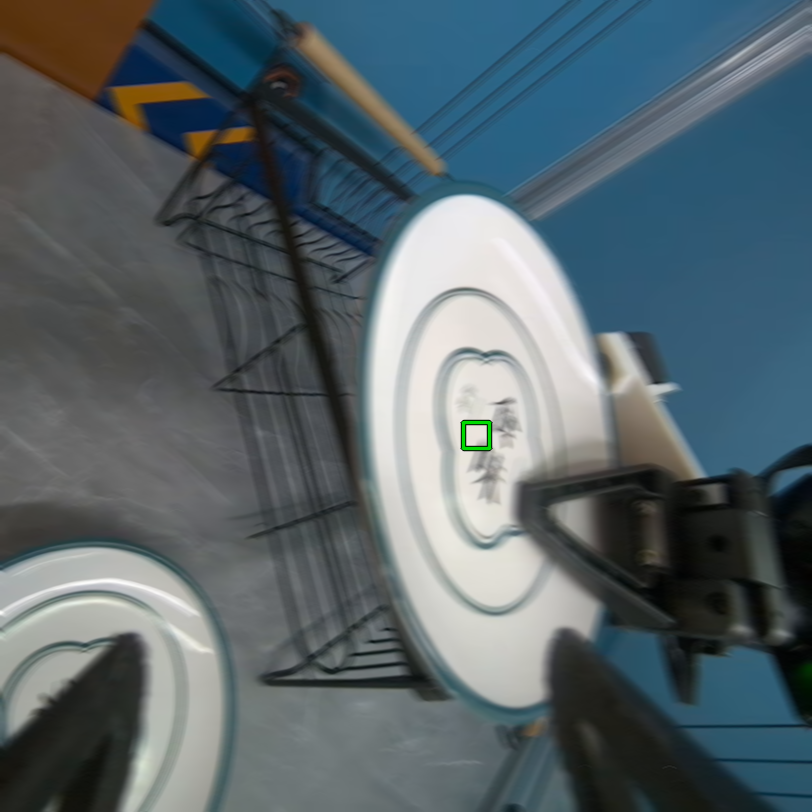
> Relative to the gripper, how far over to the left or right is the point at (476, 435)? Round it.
Measured sideways from the fingers, the position of the point at (476, 435) is 2 in right.
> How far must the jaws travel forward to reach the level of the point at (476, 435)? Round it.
The axial distance from the jaws to the point at (476, 435) is 4 in.
